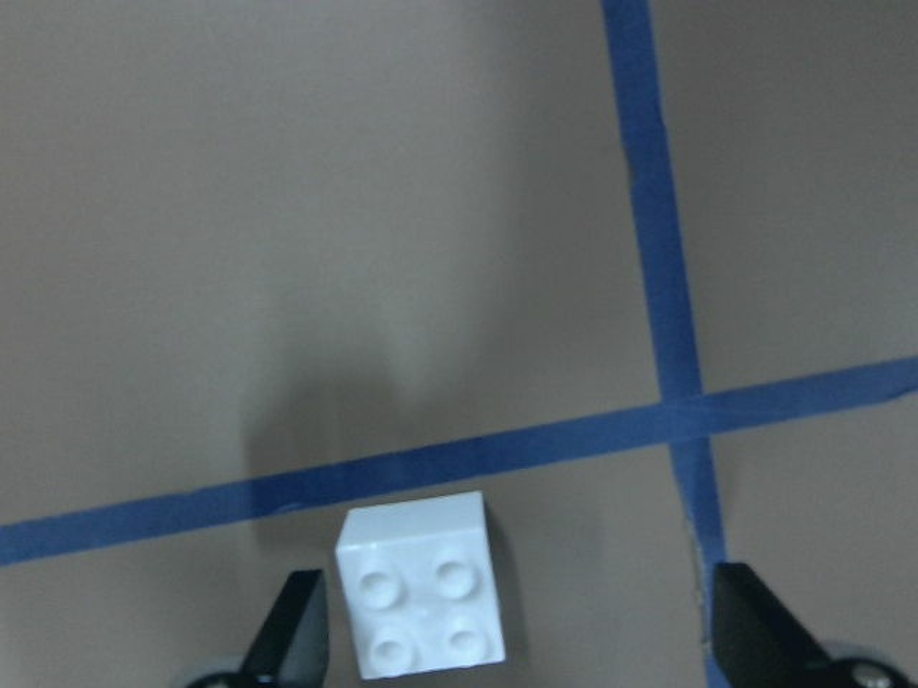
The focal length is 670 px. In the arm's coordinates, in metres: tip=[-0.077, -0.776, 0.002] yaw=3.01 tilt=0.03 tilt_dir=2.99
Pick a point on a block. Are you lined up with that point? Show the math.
Block: at (416, 569)
Where the gripper would land: (512, 573)
Offset right in the picture ≈ -0.023 m
Offset up in the picture ≈ 0.011 m
Picture right, in the arm's axes = (cos(yaw), sin(yaw)) = (cos(3.01), sin(3.01)) = (-0.991, 0.131)
Picture up, in the arm's axes = (-sin(yaw), cos(yaw)) = (-0.131, -0.991)
Move = offset right · picture right + offset up · picture up = -0.023 · (-0.991, 0.131) + 0.011 · (-0.131, -0.991) = (0.021, -0.014) m
Goal = tip + move = (-0.077, -0.776) + (0.021, -0.014) = (-0.056, -0.790) m
Length of the move = √(0.021² + (-0.014)²) = 0.025 m
Lined up (within 0.02 m)? 0.025 ≥ 0.02, so no
